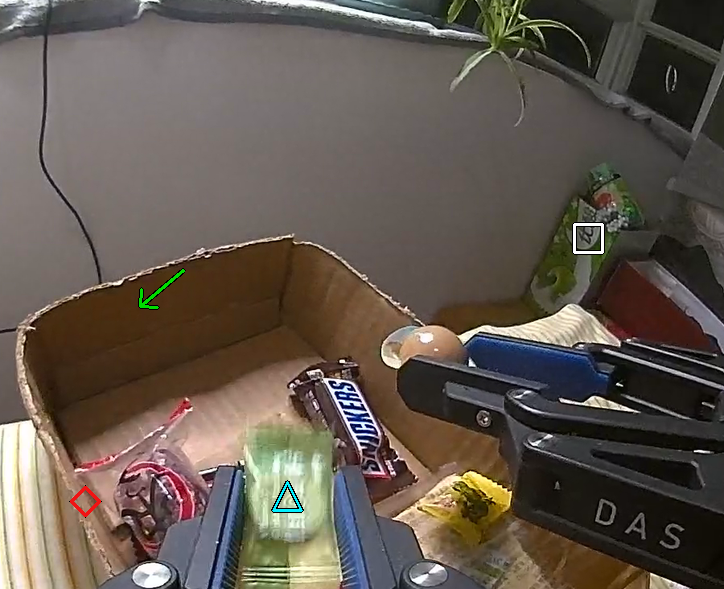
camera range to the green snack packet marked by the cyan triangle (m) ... 0.111
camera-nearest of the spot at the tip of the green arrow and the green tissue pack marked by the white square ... spot at the tip of the green arrow
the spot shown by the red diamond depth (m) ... 0.131
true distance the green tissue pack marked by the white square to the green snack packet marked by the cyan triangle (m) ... 0.831
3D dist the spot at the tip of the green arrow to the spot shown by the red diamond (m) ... 0.116
